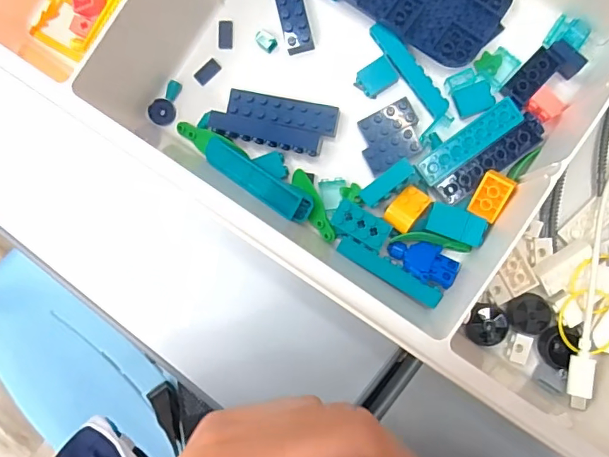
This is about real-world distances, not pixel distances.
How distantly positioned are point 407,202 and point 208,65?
143mm

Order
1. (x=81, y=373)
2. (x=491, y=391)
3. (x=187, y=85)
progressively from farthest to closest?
(x=81, y=373), (x=187, y=85), (x=491, y=391)

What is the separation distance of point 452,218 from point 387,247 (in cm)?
4.0

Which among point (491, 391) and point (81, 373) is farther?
point (81, 373)

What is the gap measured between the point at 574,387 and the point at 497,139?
138 millimetres

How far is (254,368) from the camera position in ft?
0.94

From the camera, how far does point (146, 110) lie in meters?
0.29

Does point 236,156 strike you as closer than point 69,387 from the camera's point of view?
Yes

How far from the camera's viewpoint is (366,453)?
0.14 m

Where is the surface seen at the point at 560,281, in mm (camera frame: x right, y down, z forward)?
(140, 29, 254)

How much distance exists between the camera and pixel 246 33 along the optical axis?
29.0 cm

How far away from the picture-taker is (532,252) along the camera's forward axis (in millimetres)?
261

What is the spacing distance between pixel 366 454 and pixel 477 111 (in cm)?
19.7

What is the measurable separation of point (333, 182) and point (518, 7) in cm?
14.7

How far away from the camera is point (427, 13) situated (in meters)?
0.27

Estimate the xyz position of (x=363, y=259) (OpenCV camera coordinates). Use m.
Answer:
(0.033, 0.017, 0.271)

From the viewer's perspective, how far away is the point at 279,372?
0.937 ft

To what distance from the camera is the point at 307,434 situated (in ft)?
0.47

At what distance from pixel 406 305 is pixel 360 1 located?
0.17 m

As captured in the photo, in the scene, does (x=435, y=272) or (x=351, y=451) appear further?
(x=435, y=272)

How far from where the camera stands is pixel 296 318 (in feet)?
0.95

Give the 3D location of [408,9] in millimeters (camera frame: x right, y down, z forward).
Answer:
(58, -122, 265)

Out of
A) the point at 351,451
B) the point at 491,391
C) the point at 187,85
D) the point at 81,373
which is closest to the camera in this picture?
the point at 351,451
